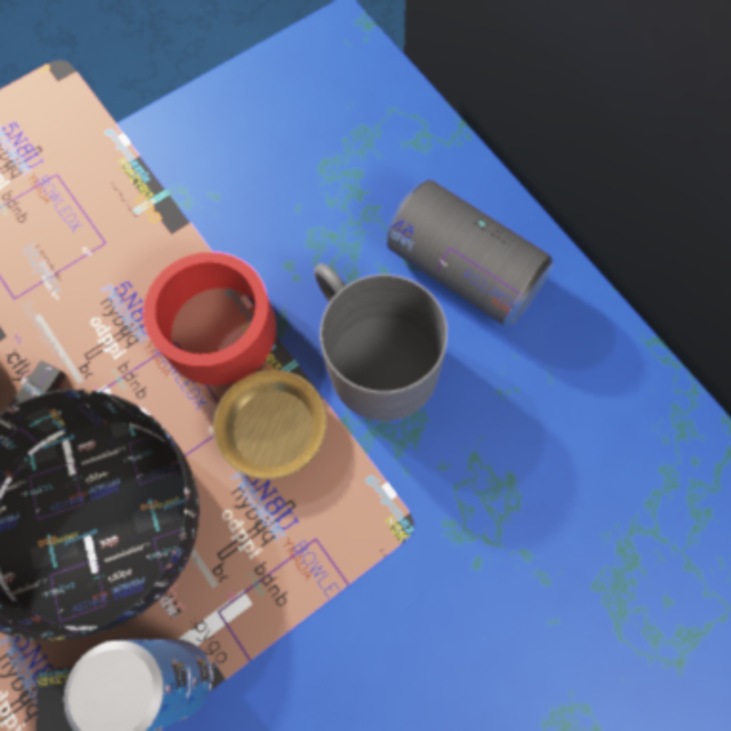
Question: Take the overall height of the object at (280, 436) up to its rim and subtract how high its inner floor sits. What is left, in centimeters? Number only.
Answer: 1.6

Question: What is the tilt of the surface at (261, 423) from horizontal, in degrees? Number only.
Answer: 0

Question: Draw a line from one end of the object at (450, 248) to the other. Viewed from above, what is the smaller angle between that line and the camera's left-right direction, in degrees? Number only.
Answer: 37

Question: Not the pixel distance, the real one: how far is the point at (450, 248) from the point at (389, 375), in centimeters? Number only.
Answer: 11.0

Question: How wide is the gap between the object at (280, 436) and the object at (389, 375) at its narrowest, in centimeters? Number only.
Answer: 1.3

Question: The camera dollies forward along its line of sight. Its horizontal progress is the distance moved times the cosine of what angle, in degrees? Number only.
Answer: 71

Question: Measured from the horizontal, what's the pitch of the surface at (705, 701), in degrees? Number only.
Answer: 0

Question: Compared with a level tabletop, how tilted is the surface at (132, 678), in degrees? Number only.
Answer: 0

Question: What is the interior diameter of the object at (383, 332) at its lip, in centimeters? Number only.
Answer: 8.7

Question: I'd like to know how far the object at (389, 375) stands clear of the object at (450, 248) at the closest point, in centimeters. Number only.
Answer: 3.2

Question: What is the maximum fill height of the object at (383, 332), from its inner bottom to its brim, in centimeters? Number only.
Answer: 7.3

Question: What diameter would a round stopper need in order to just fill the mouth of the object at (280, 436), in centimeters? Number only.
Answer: 8.2

